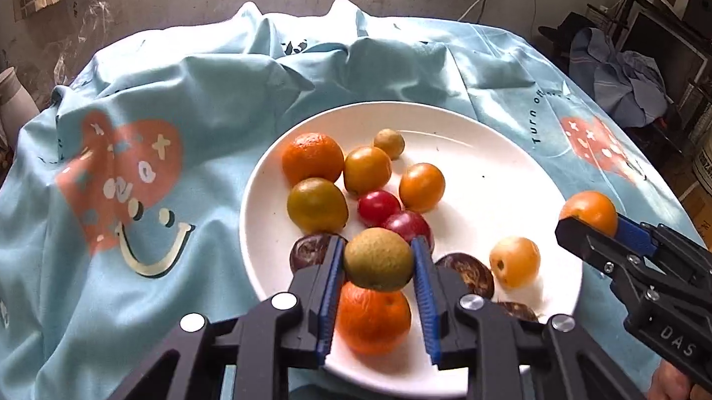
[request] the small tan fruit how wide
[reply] about 0.026 meters
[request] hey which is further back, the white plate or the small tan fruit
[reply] the white plate
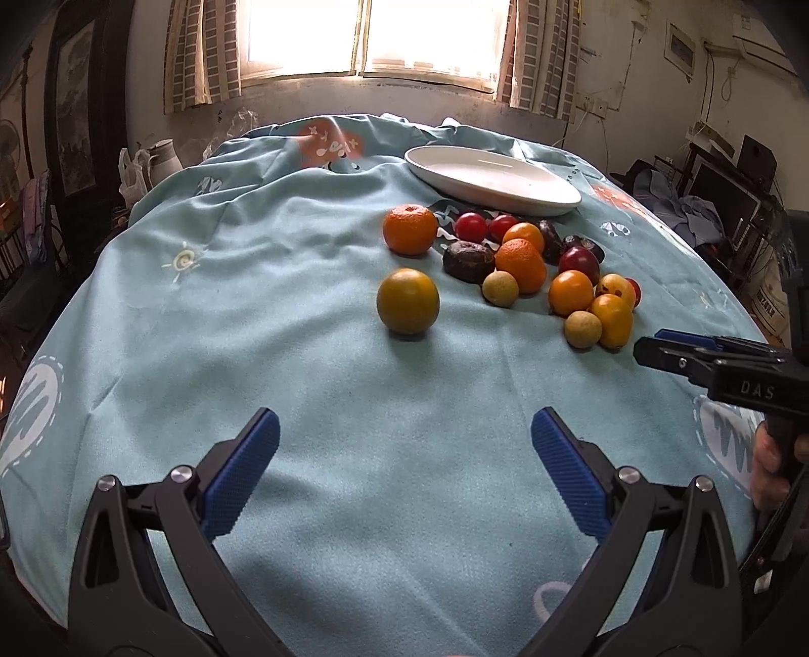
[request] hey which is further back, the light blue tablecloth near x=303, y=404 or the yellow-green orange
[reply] the yellow-green orange
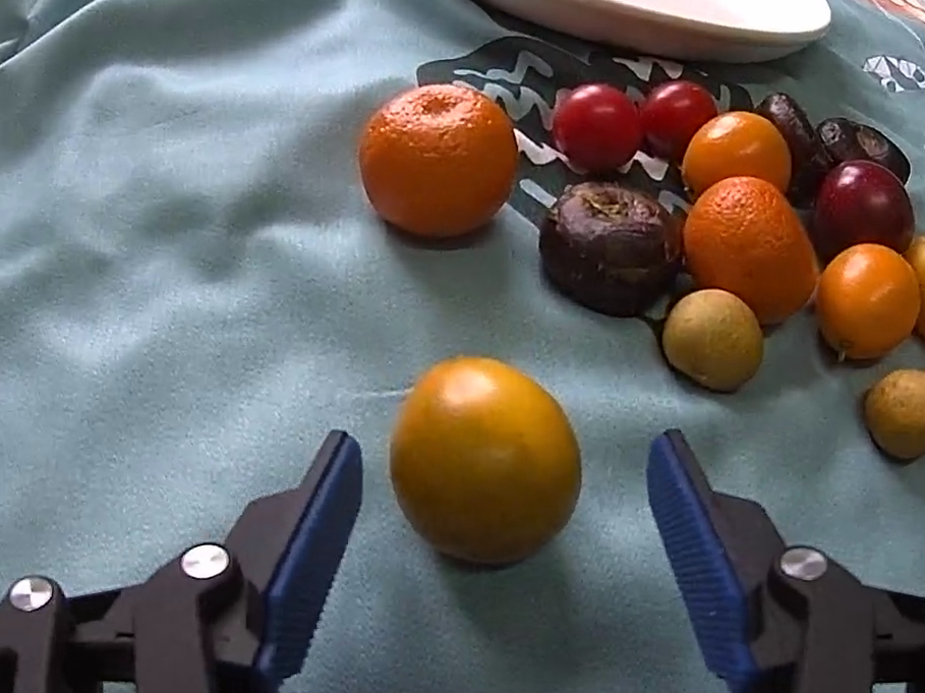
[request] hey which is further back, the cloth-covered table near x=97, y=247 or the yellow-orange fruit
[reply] the cloth-covered table
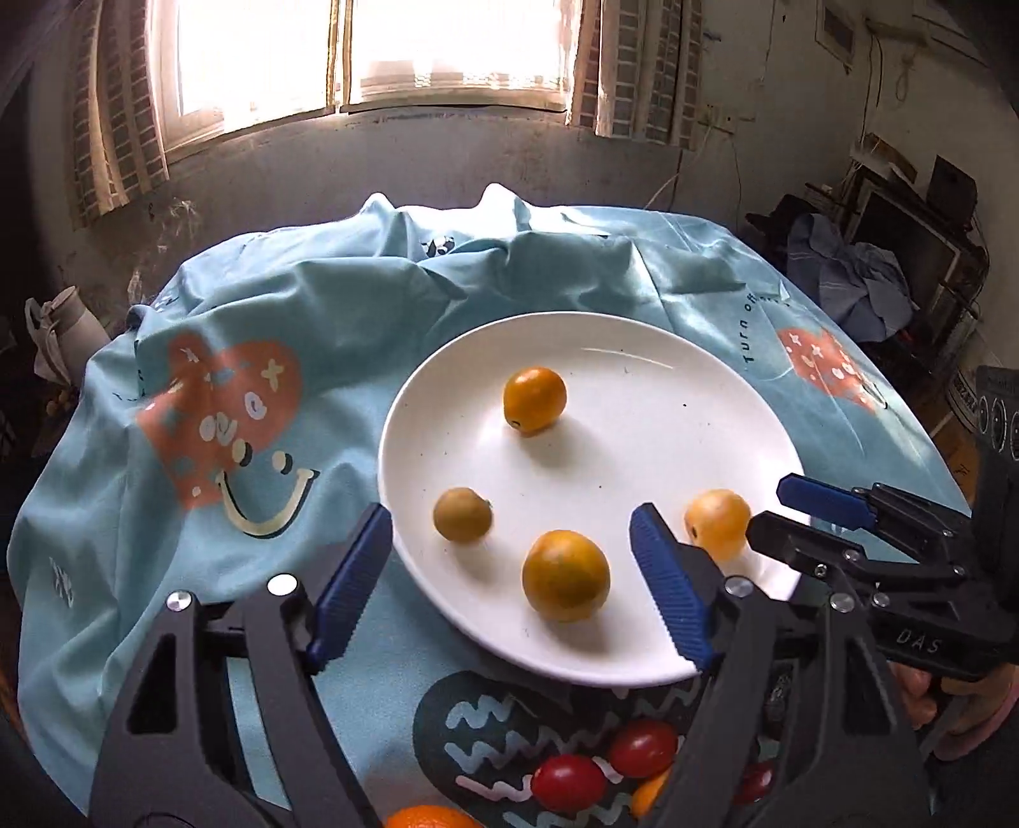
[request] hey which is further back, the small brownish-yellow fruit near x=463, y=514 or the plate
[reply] the plate
